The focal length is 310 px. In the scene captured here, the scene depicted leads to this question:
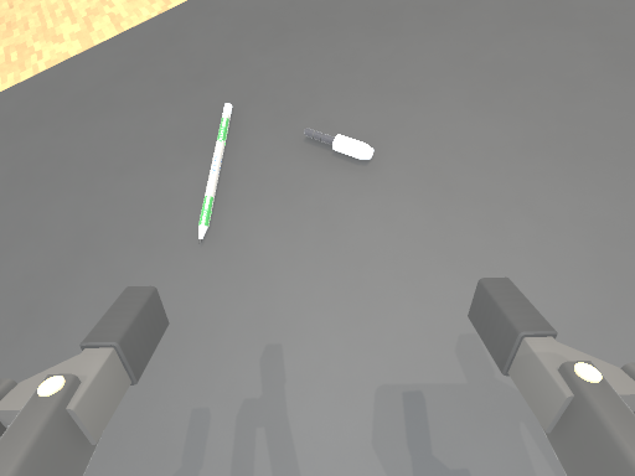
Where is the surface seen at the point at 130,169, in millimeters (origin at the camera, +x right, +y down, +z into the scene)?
(-167, -61, 277)

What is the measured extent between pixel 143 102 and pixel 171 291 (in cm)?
22.2

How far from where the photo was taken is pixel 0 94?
14.69 inches

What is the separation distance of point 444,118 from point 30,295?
34.4 cm

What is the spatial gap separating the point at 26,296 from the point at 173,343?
132 millimetres

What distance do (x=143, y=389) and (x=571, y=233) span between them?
275 millimetres

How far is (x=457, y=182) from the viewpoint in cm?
21.7

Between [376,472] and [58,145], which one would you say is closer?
[376,472]

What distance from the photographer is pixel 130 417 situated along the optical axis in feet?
0.590

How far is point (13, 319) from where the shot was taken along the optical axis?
0.734 ft

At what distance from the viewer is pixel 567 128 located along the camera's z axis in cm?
22.4

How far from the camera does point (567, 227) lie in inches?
7.51

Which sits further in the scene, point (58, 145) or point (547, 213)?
point (58, 145)

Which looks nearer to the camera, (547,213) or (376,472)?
(376,472)

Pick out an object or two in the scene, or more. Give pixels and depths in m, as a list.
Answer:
- pen [215, 172]: 0.250 m
- plug [342, 144]: 0.236 m

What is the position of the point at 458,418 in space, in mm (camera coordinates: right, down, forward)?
(70, 90, 155)

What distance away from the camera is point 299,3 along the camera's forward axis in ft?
1.187

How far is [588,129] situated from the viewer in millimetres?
221
